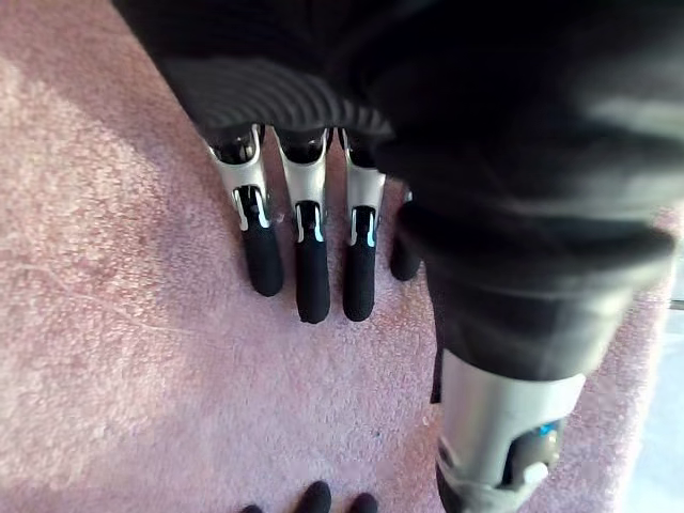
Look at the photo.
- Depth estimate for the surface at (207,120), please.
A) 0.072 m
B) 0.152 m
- A
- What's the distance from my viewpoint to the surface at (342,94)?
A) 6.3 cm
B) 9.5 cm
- A
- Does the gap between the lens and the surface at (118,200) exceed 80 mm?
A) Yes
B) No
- A
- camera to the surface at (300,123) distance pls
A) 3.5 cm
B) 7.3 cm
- B
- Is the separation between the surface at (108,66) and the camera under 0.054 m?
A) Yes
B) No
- B
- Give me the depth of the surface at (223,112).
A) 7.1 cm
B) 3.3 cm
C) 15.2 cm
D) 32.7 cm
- A
